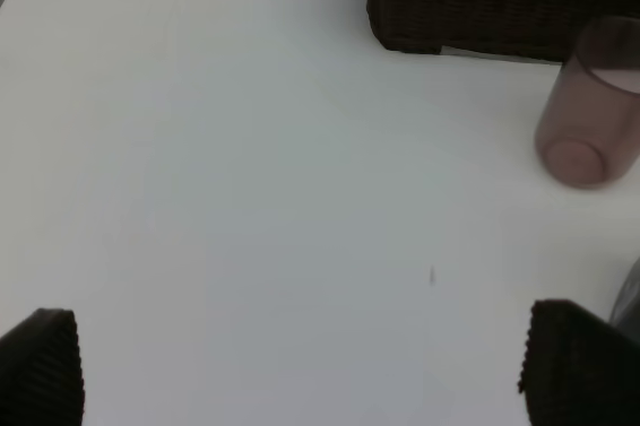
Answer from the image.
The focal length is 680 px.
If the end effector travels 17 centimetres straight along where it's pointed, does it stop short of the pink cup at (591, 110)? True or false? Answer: true
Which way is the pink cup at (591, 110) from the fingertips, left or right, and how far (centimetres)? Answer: right by 17.9
